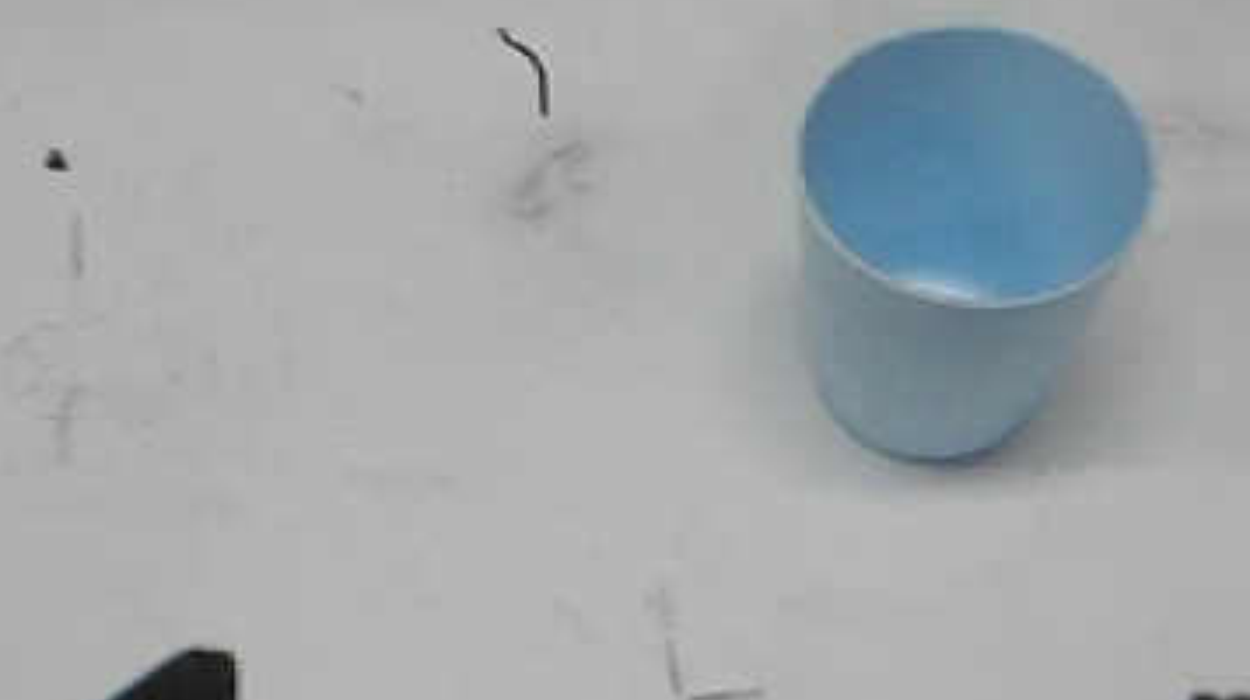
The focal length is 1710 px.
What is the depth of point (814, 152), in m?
0.371
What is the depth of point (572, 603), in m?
0.390
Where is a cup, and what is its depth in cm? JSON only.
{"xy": [978, 176], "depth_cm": 40.5}
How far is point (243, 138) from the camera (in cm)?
45.7
